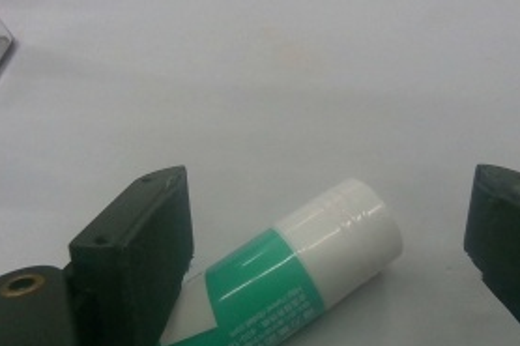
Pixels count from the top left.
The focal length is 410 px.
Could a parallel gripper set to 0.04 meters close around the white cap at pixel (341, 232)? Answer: yes
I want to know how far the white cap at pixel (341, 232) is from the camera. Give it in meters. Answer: The white cap at pixel (341, 232) sits about 0.100 meters away.
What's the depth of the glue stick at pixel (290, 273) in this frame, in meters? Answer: Roughly 0.096 meters.
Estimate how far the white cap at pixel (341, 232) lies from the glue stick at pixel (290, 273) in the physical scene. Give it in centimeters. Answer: I'd say 1.6 centimeters.
